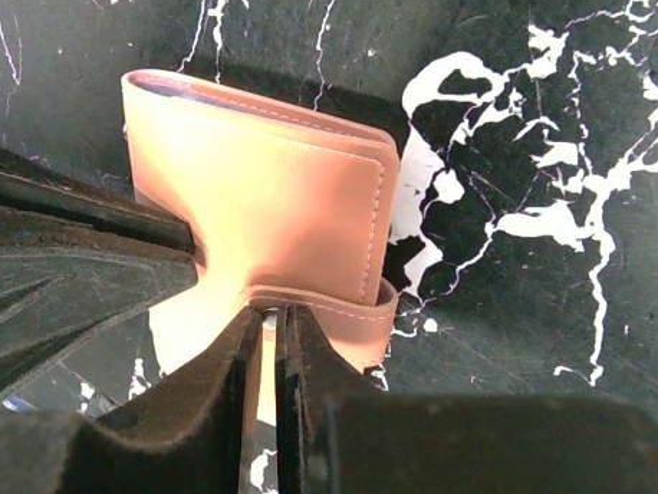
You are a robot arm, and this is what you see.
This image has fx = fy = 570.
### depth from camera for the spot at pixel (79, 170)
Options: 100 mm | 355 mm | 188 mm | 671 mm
188 mm

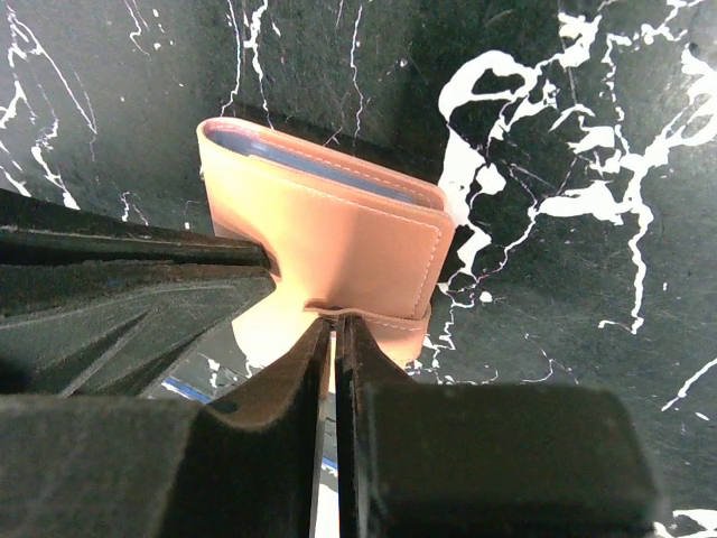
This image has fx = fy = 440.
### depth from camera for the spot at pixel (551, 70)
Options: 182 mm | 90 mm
90 mm

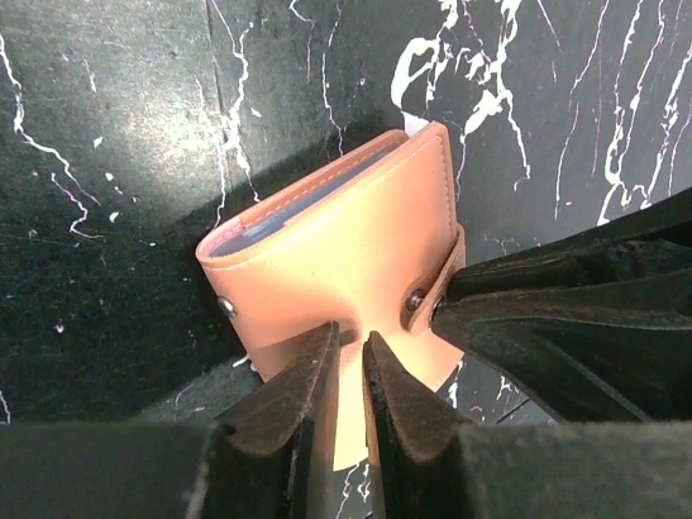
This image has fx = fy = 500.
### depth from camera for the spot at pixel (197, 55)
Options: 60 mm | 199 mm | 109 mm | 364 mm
109 mm

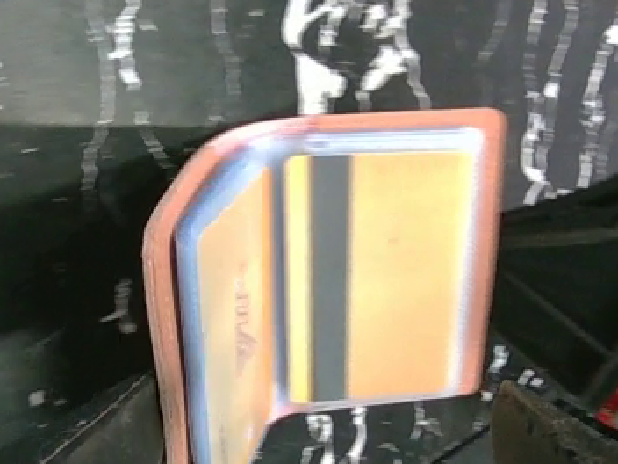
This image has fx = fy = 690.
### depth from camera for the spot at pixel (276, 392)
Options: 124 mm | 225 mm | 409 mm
225 mm

